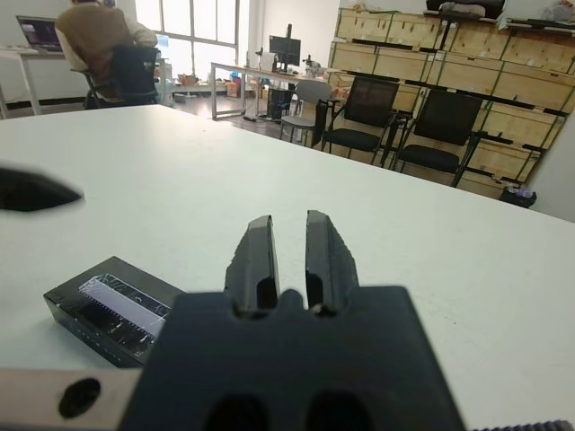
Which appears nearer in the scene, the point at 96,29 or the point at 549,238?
the point at 549,238

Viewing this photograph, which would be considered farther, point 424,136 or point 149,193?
point 424,136

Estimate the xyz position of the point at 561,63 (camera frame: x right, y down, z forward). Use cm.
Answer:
(191.0, -120.9, 183.0)

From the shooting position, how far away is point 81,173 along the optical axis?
1.290ft

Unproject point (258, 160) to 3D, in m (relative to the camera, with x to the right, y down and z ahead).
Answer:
(-0.082, -0.149, 0.567)

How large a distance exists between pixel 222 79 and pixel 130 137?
414.2 centimetres

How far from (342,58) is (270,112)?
1353 mm

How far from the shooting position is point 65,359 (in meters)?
0.166

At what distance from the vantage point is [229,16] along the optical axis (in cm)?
413.4

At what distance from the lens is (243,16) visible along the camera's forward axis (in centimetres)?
405.3

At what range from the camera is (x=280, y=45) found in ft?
11.219

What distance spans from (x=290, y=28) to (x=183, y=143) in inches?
148.98

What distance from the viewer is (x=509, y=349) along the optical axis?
0.226m

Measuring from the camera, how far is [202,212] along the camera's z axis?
1.146 ft

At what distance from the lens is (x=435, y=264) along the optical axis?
32.2 centimetres

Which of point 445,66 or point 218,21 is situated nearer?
point 445,66

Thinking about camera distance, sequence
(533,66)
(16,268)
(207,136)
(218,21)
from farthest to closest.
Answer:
1. (218,21)
2. (533,66)
3. (207,136)
4. (16,268)

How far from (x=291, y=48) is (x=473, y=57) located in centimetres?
222.6

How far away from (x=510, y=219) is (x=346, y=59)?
277.6 centimetres

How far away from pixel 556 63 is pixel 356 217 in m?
2.598

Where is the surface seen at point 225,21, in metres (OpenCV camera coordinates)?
(-1.108, -3.264, 4.122)

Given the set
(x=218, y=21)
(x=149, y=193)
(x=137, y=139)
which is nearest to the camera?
(x=149, y=193)

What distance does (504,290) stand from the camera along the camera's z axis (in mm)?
298
